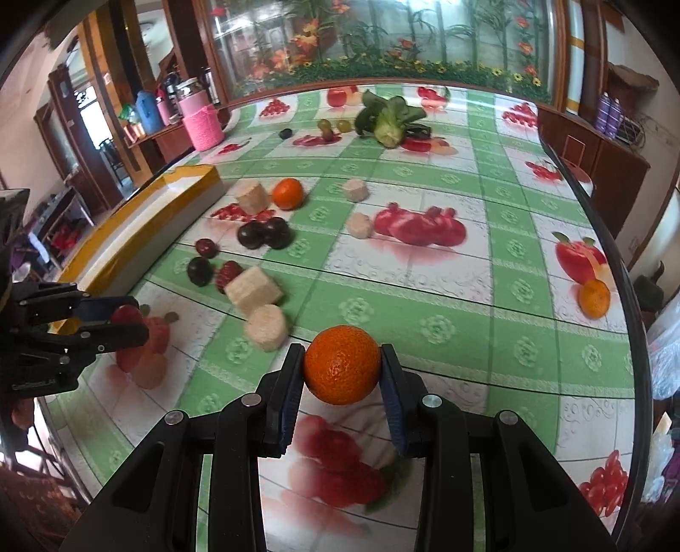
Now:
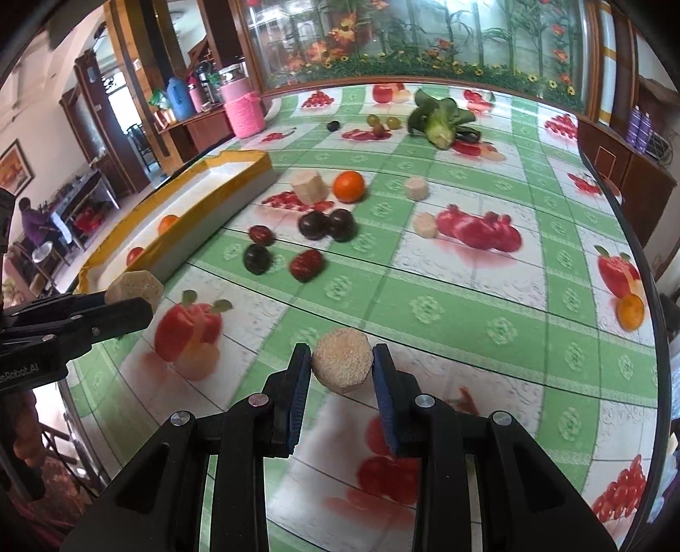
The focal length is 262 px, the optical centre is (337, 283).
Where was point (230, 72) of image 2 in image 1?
[188, 86]
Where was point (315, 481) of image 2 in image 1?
hidden
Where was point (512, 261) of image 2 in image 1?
[454, 255]
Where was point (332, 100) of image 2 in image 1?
[288, 107]
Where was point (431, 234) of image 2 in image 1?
[364, 234]
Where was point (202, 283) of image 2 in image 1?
[154, 297]
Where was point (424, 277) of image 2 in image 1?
[355, 278]
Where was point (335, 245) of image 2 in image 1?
[272, 253]
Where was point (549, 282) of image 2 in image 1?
[495, 273]
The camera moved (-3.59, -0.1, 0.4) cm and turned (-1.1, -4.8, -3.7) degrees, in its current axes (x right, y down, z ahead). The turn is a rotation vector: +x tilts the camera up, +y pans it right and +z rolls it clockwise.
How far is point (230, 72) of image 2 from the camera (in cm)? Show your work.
In image 1: (188, 86)
Lens distortion: too large to triangulate
Estimated depth ≈ 39.5 cm
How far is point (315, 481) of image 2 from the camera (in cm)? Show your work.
In image 1: hidden, so can't triangulate
Estimated depth ≈ 11.7 cm
